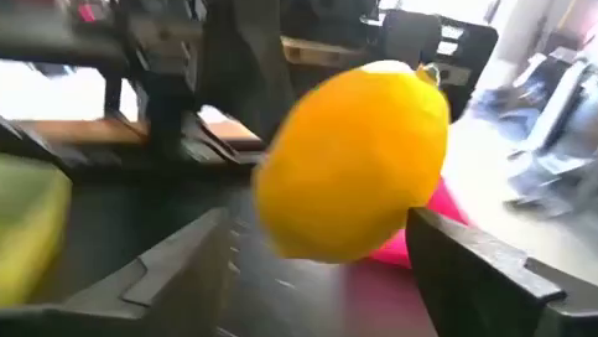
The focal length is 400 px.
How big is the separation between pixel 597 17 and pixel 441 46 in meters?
4.94

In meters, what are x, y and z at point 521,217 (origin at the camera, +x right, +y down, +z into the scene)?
(1.466, 0.320, 2.692)

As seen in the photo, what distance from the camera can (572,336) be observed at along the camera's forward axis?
0.06 m

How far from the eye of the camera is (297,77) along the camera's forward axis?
19.8 cm

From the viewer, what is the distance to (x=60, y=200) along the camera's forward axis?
1.160 feet

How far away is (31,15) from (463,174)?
9.780 feet

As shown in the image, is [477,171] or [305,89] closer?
[305,89]

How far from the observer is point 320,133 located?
4.74 inches

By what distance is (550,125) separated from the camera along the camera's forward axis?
3773 mm

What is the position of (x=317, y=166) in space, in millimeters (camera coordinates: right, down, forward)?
(5, -1, 120)

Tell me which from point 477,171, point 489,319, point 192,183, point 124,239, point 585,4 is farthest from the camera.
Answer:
point 585,4

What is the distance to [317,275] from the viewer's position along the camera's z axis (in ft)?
1.43

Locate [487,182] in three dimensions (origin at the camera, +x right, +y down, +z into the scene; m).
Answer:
(1.427, 0.105, 3.095)

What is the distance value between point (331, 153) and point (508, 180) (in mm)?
3518

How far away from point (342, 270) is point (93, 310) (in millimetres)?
415

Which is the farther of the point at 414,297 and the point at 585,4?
the point at 585,4

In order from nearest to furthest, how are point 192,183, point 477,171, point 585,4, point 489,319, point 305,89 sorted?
point 489,319
point 305,89
point 192,183
point 477,171
point 585,4

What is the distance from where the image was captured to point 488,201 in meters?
2.80

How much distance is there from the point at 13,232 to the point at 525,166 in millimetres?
3974

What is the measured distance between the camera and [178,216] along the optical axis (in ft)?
1.52

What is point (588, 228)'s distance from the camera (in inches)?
109.71

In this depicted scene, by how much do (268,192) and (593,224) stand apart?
136.16 inches
